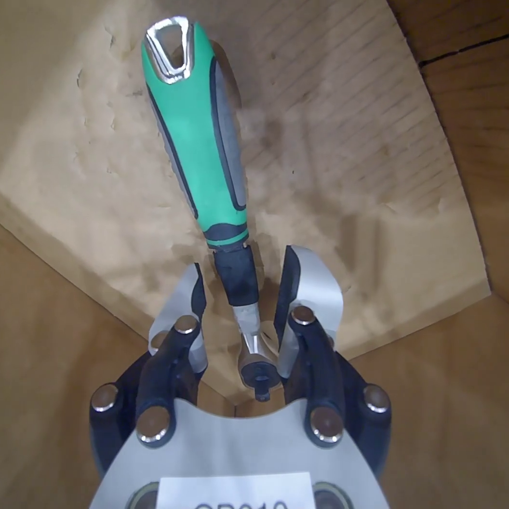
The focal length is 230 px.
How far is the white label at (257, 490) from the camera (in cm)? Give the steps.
True size ≈ 3.2 cm
Opposite edges: (158, 490), (312, 490)
Apparent size = 312 − 158 = 154 px
Depth = focal length × true size ÷ apparent size = 230 × 3.2 ÷ 154 = 4.8 cm
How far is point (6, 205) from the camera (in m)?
0.13
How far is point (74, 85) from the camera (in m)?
0.10
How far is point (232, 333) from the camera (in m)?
0.18
